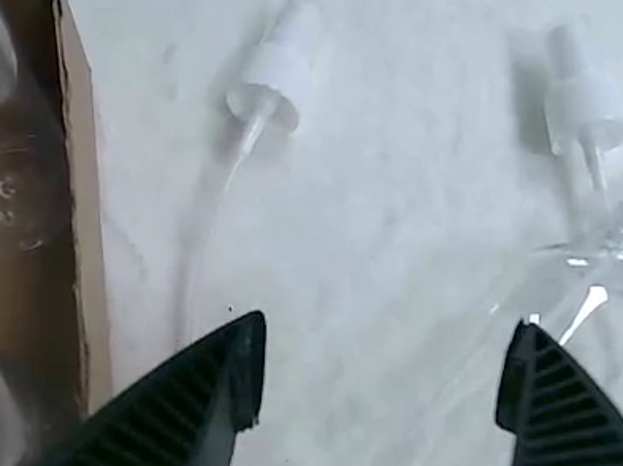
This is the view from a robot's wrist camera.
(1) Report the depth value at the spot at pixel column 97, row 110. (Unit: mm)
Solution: 245
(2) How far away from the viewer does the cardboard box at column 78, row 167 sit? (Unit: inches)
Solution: 7.2
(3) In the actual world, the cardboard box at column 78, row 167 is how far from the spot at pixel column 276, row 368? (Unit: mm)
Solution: 80
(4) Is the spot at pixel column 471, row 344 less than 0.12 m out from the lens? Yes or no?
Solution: No.
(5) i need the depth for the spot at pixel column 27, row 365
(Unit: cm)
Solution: 20.3
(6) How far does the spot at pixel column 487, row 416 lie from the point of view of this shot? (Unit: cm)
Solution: 20.7
